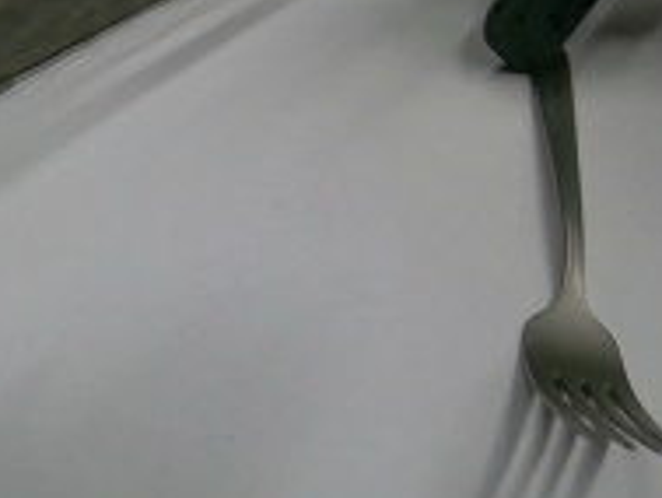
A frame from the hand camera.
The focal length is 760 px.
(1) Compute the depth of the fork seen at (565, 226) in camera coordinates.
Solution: 8.4 in
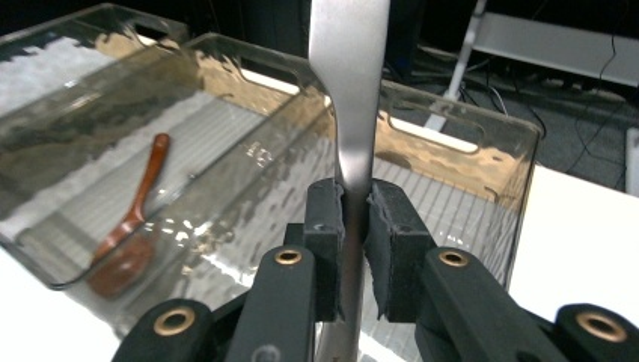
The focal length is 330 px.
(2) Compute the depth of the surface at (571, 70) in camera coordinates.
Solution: 52.7 in
